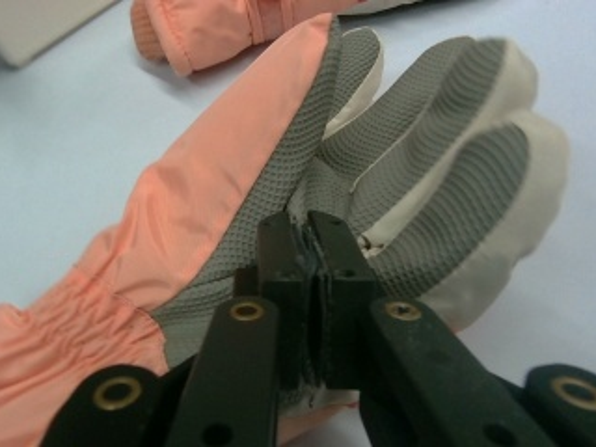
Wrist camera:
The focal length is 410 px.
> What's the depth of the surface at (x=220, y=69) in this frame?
The surface at (x=220, y=69) sits about 21.8 centimetres away.
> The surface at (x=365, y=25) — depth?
The depth is 21.8 centimetres.
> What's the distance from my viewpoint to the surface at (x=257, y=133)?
Approximately 11.3 centimetres.
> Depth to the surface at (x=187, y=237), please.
Maybe 12.7 centimetres.
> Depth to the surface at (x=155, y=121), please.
The depth is 20.4 centimetres.
